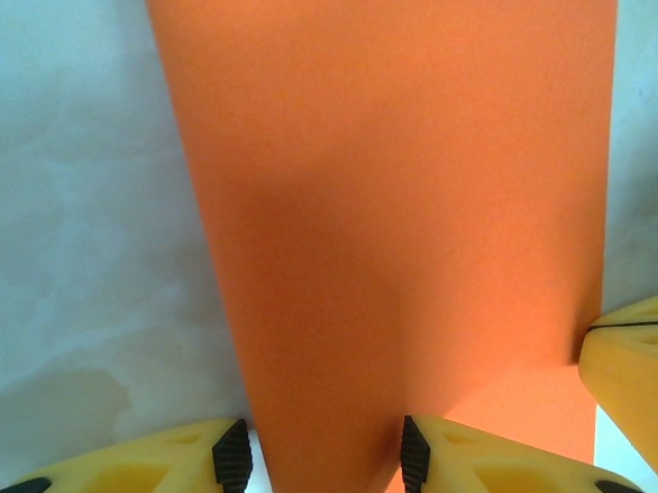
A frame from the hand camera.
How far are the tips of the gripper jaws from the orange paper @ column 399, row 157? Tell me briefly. That's about 59 mm.
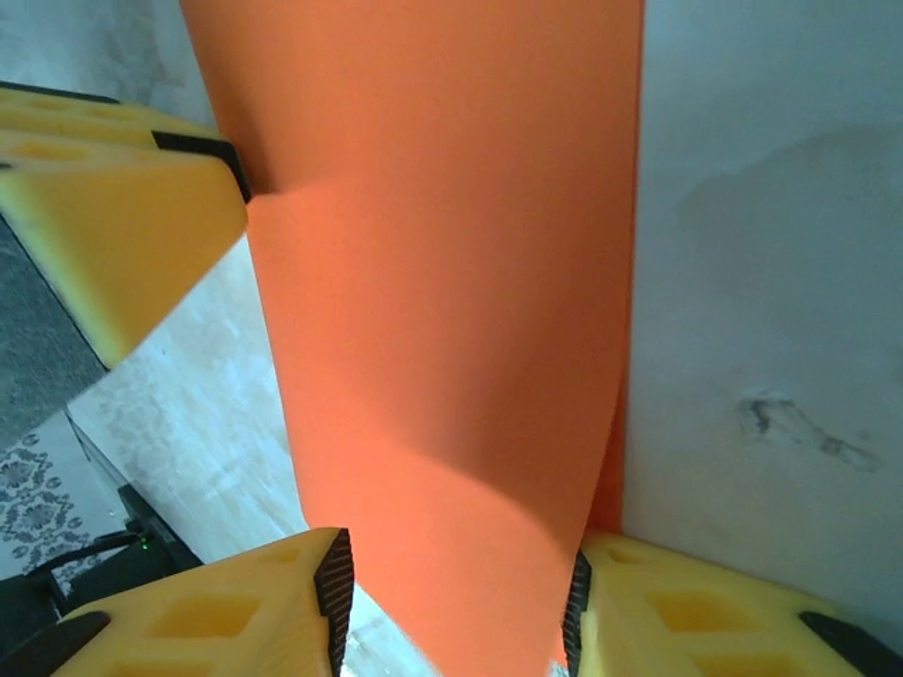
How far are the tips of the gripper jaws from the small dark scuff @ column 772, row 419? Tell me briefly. That's about 54 mm.
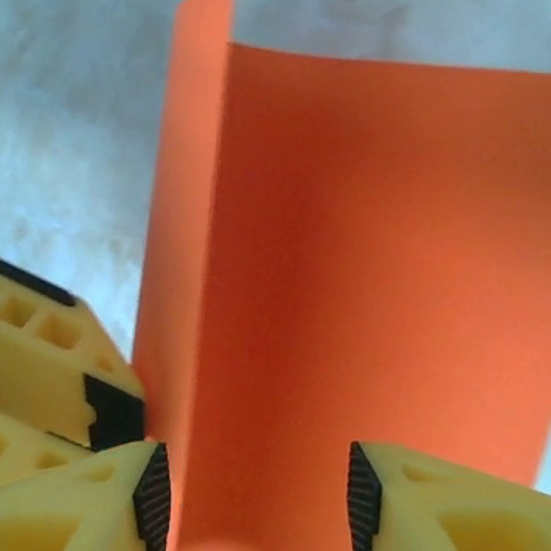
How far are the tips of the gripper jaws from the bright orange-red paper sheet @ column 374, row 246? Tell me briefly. That's about 88 mm.
